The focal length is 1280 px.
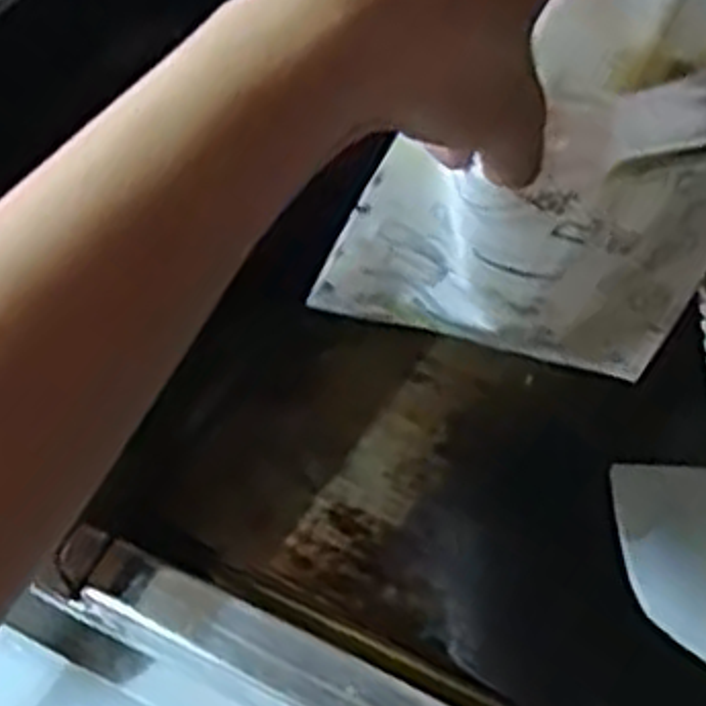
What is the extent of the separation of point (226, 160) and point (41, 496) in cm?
7.8

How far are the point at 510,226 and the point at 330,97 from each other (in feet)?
0.373

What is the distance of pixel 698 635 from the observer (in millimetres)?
461

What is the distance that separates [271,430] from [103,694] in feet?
0.615

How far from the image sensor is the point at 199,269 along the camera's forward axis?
0.267 meters

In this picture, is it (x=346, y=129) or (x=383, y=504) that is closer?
(x=346, y=129)

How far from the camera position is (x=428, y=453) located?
1.696 ft

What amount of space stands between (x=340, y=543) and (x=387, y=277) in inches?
4.11

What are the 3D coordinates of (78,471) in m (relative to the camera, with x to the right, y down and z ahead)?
(-0.057, 0.025, 0.267)

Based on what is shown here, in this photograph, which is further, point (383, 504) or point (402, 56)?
point (383, 504)

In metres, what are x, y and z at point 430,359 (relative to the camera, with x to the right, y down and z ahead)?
(0.033, 0.003, 0.544)

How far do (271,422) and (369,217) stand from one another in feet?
0.437

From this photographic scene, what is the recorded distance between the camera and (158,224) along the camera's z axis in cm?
25.6

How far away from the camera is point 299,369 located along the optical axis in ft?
1.802

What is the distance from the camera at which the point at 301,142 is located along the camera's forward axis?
0.272 meters

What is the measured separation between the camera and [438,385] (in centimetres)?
53.3

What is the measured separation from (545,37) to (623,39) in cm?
2.8

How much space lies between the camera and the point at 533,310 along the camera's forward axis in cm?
43.4

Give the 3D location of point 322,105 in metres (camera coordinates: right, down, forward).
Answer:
(-0.006, -0.052, 0.269)

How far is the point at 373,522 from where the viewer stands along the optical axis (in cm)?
50.0
